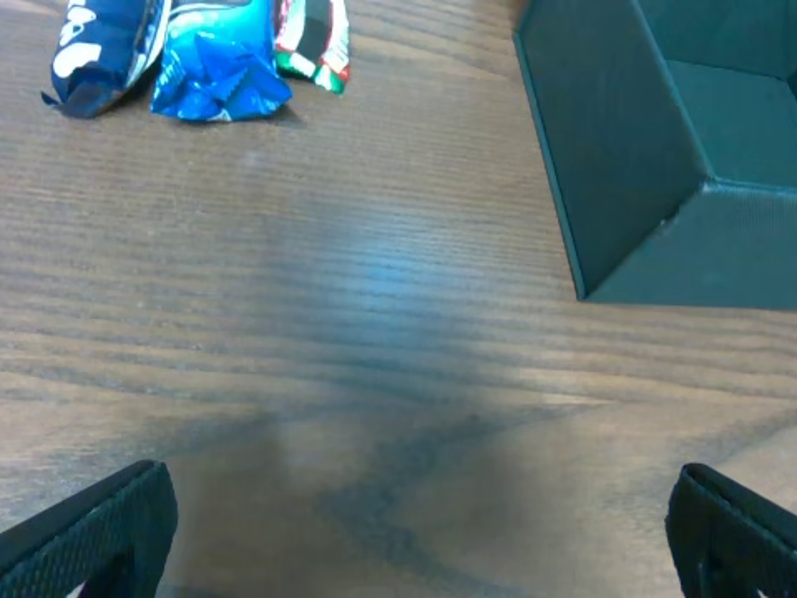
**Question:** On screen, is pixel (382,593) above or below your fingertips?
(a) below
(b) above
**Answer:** a

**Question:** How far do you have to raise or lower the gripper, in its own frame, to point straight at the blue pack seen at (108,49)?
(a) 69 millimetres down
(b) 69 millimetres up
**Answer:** b

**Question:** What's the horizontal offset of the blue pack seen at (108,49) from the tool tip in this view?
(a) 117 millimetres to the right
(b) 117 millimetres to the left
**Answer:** b

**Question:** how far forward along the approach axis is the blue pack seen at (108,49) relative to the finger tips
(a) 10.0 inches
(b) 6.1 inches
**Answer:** b

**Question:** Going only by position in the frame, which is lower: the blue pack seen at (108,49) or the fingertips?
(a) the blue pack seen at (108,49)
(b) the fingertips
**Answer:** b

